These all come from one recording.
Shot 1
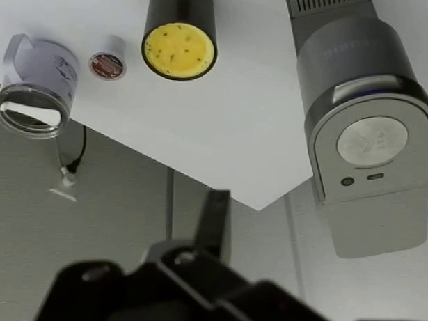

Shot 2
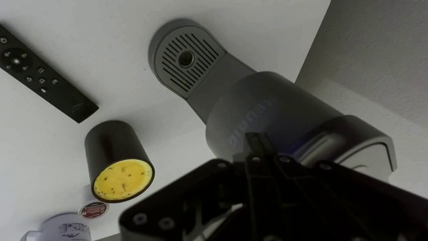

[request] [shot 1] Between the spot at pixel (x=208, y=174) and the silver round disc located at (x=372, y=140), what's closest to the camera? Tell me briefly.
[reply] the silver round disc located at (x=372, y=140)
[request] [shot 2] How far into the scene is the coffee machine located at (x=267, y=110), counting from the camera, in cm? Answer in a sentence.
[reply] That's 20.2 cm.
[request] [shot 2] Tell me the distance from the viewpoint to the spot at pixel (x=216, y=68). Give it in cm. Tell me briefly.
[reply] 41.0 cm, roughly.
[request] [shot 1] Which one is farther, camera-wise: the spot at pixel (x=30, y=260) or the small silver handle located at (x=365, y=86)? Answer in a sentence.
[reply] The more distant is the spot at pixel (x=30, y=260).
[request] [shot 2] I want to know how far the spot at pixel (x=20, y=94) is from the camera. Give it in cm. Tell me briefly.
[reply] Roughly 32.0 cm.
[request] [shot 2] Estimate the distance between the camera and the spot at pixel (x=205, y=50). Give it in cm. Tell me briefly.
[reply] Around 39.4 cm.
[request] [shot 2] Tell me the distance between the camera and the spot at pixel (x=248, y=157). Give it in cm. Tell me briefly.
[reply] Roughly 13.2 cm.
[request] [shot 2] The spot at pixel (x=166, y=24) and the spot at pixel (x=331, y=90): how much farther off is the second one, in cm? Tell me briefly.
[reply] Roughly 35.4 cm farther from the camera.
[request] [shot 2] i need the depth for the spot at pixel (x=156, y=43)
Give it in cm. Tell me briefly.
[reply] Close to 35.6 cm.
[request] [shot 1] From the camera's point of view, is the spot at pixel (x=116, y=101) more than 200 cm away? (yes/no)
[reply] No.
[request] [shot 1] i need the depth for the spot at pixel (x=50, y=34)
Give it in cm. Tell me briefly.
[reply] Roughly 72.6 cm from the viewpoint.
